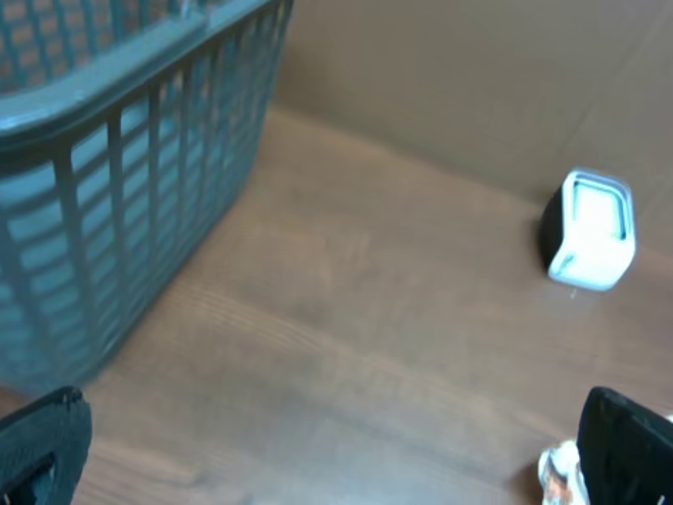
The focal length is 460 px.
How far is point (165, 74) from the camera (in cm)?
24.8
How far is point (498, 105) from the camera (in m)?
0.64
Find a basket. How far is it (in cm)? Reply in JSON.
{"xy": [43, 162], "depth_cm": 19.2}
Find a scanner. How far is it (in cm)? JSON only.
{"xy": [592, 228], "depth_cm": 56.0}
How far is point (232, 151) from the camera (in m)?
0.43
